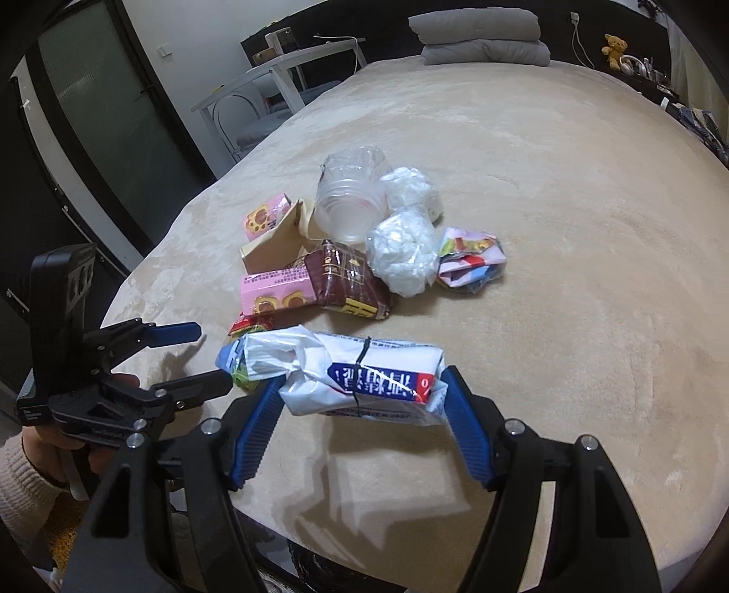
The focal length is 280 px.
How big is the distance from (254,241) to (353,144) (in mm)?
272

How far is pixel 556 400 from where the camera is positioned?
0.127m

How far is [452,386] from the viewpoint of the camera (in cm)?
9.6

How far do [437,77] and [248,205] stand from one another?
756 mm

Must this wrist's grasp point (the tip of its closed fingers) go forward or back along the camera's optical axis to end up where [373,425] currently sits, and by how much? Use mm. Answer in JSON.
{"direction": "forward", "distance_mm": 30}

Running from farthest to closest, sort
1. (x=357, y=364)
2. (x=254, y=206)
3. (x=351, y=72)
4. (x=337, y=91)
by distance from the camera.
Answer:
(x=351, y=72) > (x=337, y=91) > (x=254, y=206) > (x=357, y=364)

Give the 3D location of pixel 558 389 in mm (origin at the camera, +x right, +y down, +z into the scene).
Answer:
(116, 51, 129)

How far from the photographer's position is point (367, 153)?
0.228 meters

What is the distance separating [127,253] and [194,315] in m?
1.337

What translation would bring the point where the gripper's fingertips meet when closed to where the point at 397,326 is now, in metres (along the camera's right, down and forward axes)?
(0.024, -0.020, 0.061)

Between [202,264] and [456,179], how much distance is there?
0.319 metres

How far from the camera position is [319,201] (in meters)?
0.220

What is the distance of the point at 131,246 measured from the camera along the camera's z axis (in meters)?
1.082

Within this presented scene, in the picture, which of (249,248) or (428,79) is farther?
(428,79)

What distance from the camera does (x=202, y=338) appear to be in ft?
0.789

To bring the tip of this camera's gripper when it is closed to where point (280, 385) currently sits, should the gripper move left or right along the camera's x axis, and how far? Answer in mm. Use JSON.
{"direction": "left", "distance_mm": 31}

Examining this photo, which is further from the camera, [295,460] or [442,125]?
[442,125]

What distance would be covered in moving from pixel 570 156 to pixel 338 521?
0.426m

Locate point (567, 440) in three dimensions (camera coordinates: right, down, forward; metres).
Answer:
(0.118, 0.079, 0.112)

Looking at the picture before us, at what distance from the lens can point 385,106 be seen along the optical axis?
50.5cm

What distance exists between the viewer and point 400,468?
0.141 m

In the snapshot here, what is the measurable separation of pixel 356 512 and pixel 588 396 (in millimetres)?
155

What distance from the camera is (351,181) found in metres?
0.213

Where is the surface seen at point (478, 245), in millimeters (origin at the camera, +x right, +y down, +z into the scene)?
(80, -40, 178)

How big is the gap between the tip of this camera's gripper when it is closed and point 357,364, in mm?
34

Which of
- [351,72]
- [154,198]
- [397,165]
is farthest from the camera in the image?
[351,72]

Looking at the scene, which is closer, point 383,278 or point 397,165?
point 383,278
